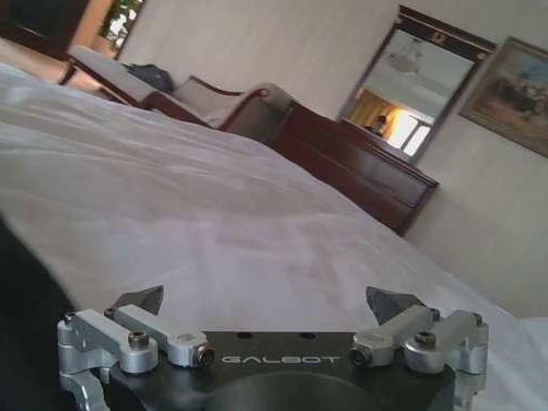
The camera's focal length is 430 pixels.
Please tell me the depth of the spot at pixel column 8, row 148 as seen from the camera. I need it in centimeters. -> Roughly 37.2 cm.
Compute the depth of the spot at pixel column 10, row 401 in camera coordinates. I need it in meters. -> Roughly 0.175 m.
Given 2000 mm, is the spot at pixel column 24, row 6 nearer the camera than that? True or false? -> False.
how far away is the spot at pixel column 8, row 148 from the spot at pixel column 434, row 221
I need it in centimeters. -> Roughly 317.1 cm.
